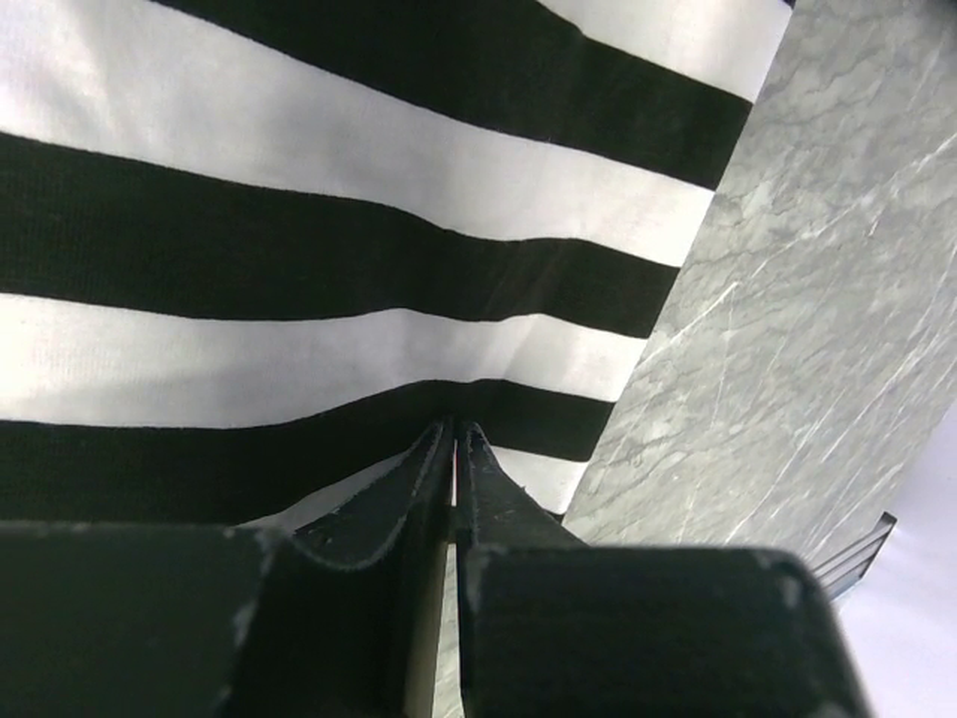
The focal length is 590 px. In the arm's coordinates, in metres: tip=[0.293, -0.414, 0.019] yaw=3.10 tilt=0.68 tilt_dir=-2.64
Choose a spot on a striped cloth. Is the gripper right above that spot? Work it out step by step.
Striped cloth: pixel (310, 228)
Where the gripper would land: (453, 432)
Gap right in the image: about -0.032 m
Gap up in the image: about 0.062 m
Image right, in the arm's axes = (cos(yaw), sin(yaw)) = (cos(3.10), sin(3.10)) = (-0.999, 0.042)
Image up, in the arm's axes = (-sin(yaw), cos(yaw)) = (-0.042, -0.999)
Move = gap right * image right + gap up * image up = -0.032 * (-0.999, 0.042) + 0.062 * (-0.042, -0.999) = (0.029, -0.063) m
Target = tip + move = (0.293, -0.414) + (0.029, -0.063) = (0.322, -0.477) m
Distance to move = sqrt(0.029^2 + (-0.063)^2) = 0.069 m
Lined up (within 0.02 m)? 0.069 >= 0.02, so no
